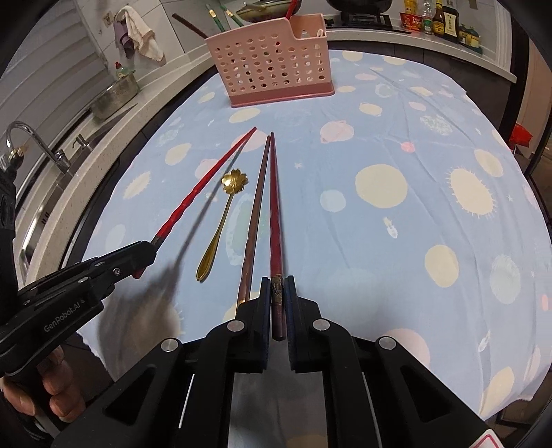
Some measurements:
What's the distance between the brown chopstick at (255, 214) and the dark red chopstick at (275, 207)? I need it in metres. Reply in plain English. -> About 0.019 metres.
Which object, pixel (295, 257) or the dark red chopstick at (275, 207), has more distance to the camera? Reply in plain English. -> the dark red chopstick at (275, 207)
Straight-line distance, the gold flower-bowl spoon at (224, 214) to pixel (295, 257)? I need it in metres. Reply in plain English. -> Approximately 0.084 metres.
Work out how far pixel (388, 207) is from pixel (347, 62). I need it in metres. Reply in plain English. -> About 0.436 metres, straight-line.
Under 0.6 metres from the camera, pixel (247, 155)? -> Yes
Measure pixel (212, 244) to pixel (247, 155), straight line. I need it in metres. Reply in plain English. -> Around 0.117 metres, point to point.
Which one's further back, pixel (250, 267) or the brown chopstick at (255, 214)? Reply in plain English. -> I'd go with the brown chopstick at (255, 214).
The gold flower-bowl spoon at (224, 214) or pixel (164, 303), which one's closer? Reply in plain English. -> Pixel (164, 303) is closest.
